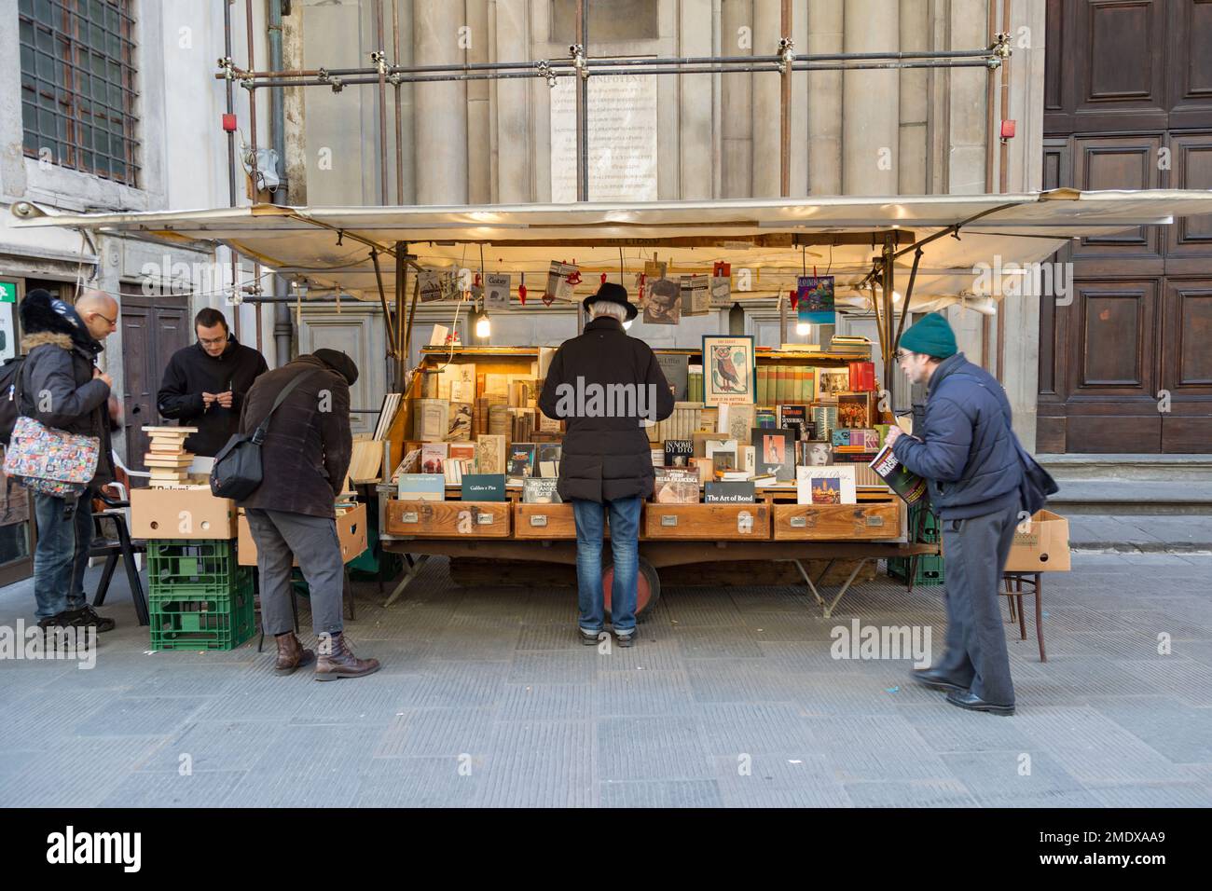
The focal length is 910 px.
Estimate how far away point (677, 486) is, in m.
5.664
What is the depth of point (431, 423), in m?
6.289
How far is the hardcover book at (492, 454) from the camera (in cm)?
607.0
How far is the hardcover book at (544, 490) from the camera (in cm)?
571.5
